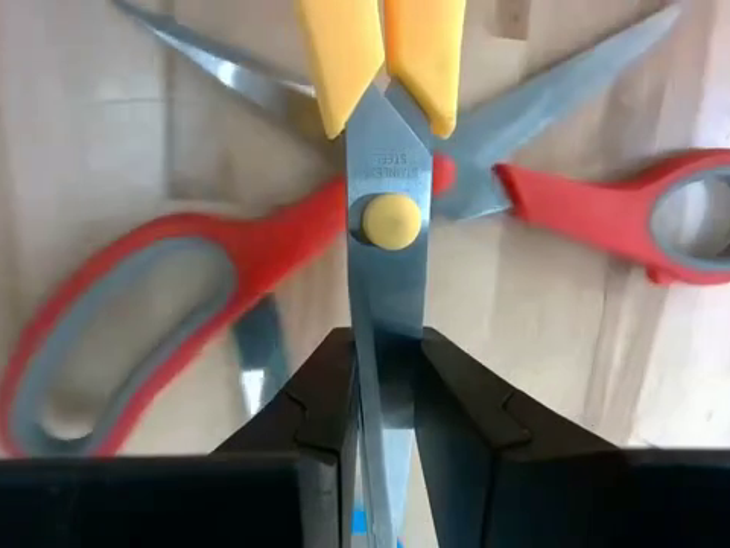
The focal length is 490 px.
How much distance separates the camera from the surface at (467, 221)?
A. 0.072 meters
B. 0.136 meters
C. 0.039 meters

B.

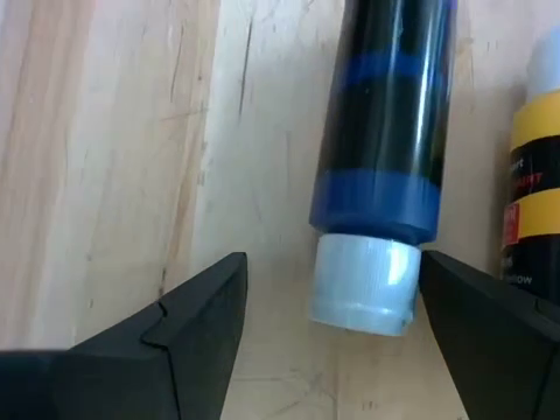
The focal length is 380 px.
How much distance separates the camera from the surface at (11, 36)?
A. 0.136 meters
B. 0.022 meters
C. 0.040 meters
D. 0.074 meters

A.

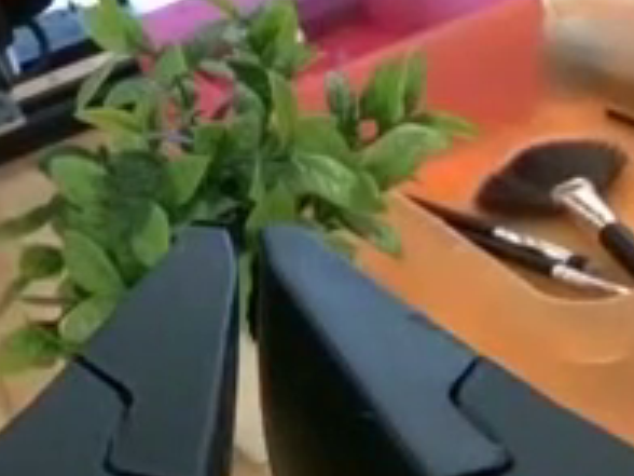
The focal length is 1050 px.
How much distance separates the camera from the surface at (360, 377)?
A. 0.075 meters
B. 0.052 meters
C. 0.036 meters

A.

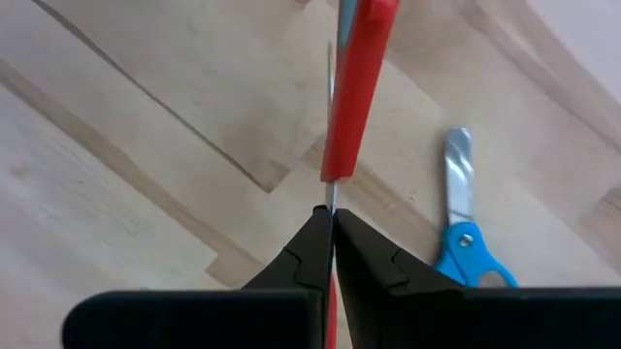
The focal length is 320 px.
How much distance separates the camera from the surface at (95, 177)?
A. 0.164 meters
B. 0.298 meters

A.

